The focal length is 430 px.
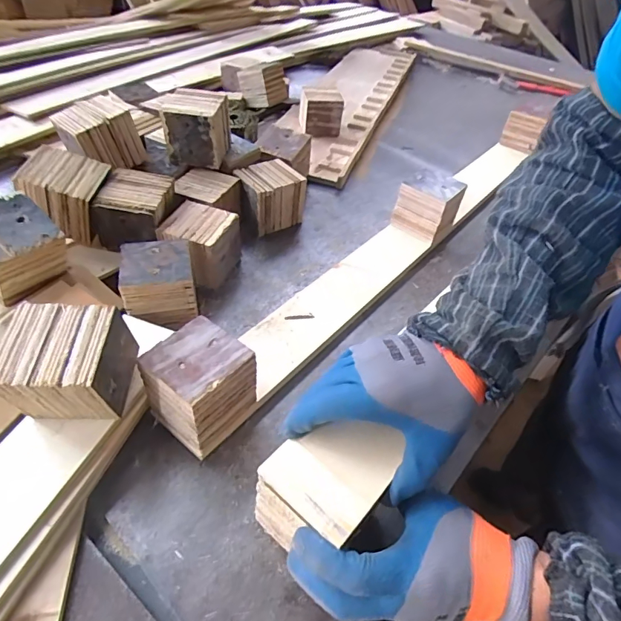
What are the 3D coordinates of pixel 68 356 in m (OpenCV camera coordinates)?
(-0.204, 0.038, 0.366)

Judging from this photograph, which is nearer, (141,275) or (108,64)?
(141,275)

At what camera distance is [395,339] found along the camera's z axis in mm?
353

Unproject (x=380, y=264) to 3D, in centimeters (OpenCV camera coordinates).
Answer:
(10.6, -7.0, 65.8)

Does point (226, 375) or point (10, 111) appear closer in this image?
point (226, 375)

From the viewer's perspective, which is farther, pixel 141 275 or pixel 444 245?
pixel 444 245

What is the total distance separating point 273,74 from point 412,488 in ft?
3.350

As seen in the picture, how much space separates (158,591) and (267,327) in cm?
29.1

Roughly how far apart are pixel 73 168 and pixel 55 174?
1.05 inches

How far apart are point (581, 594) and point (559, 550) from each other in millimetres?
31

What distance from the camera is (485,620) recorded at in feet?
1.044

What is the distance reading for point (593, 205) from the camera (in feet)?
1.112

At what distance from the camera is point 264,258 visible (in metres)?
0.677

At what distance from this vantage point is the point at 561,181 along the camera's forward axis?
0.353m

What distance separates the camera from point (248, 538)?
39.0cm

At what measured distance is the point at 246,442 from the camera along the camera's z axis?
45.8 cm

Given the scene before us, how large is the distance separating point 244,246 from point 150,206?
0.162 metres

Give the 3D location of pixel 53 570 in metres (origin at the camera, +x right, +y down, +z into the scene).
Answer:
(-0.210, 0.212, 0.354)

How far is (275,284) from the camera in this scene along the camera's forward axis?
63.8 centimetres

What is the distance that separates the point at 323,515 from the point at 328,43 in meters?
1.665

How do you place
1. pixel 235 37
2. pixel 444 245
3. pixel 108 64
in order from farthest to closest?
pixel 235 37 → pixel 108 64 → pixel 444 245

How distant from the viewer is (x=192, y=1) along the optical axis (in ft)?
4.575

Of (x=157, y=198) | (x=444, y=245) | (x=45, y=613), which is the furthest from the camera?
(x=444, y=245)
